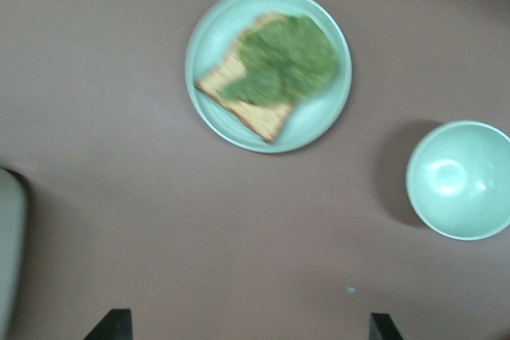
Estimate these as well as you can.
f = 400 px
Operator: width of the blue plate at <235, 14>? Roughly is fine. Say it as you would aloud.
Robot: twenty-one centimetres
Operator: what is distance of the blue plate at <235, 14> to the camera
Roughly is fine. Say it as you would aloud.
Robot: fifty centimetres
